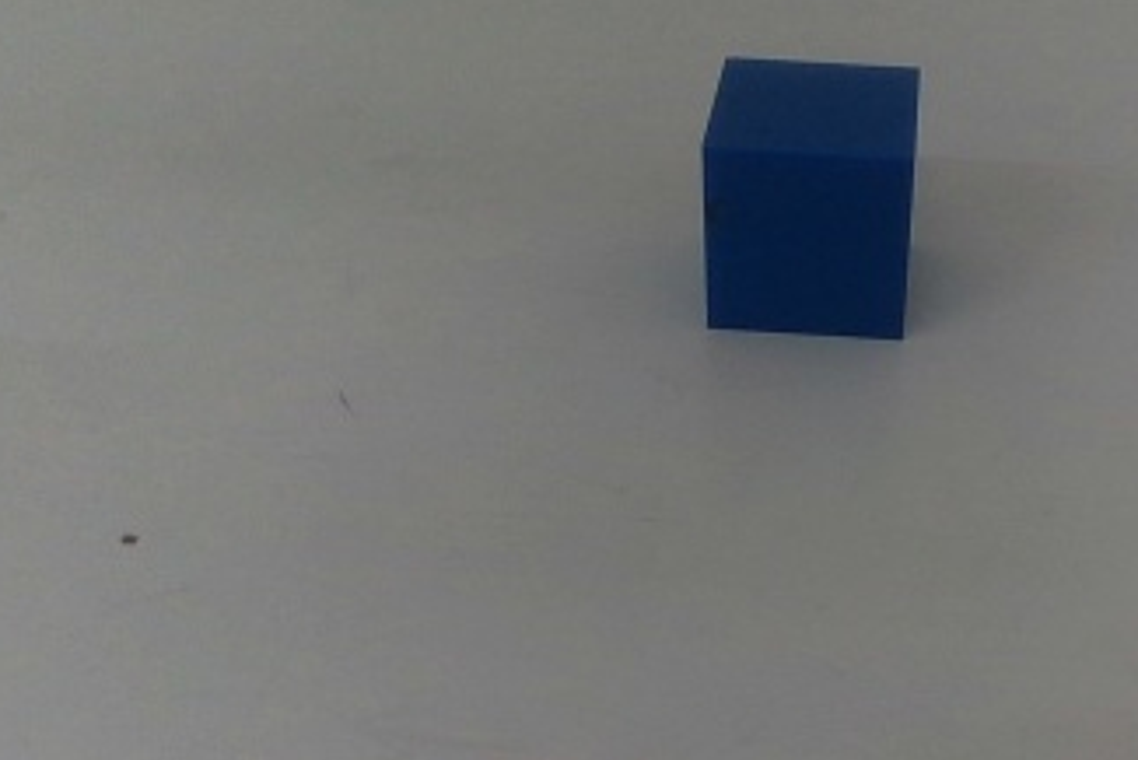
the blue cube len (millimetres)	72
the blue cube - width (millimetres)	50
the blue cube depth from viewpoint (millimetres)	384
